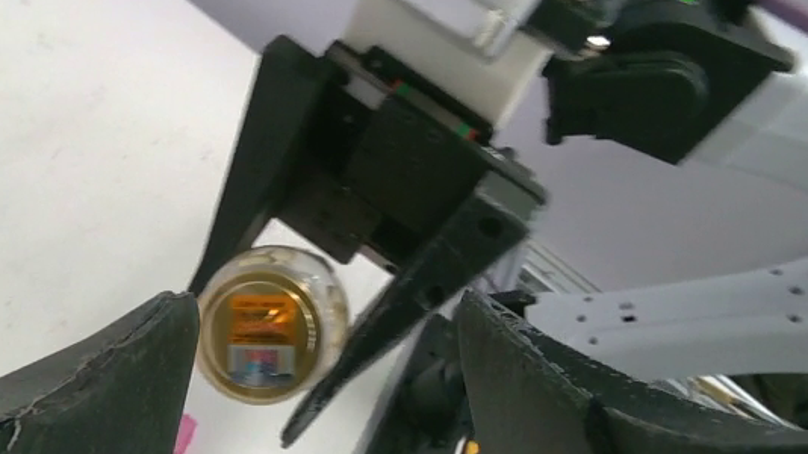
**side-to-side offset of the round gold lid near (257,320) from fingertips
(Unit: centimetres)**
left by 1.9 centimetres

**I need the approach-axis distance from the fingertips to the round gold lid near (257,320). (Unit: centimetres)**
around 0.5 centimetres

